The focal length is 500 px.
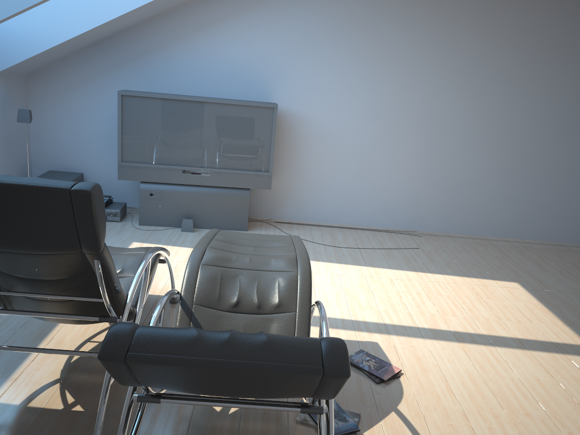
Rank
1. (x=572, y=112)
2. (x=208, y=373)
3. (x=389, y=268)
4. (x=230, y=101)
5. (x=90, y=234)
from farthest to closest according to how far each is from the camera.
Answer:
(x=572, y=112) > (x=230, y=101) > (x=389, y=268) > (x=90, y=234) > (x=208, y=373)

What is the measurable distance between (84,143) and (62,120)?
1.14 feet

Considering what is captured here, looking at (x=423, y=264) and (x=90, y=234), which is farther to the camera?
(x=423, y=264)

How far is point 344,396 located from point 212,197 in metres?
3.23

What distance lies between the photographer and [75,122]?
5870 millimetres

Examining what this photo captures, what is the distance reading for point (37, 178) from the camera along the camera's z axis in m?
2.01

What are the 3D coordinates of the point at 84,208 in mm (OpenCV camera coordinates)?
(-811, -35, 1979)

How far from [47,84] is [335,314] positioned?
4281 millimetres

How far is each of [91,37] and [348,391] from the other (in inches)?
175

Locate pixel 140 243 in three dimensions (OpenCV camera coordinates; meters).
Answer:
(-1.50, 0.26, 5.04)

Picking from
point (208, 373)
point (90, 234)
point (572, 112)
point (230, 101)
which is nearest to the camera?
point (208, 373)

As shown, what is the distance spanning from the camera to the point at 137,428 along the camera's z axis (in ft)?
6.62

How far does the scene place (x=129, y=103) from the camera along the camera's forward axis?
5.30 meters

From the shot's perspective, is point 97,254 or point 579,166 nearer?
point 97,254

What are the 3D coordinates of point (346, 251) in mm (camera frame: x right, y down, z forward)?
(603, 367, 5376)

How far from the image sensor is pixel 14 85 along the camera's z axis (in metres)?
5.46

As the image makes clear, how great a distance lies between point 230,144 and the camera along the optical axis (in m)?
5.53

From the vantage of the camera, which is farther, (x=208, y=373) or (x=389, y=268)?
(x=389, y=268)

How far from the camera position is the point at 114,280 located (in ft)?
8.00

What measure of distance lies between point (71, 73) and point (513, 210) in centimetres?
552

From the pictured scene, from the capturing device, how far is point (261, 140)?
5.55 metres

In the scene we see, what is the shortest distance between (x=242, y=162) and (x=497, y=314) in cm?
302

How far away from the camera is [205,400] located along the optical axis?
1915 millimetres
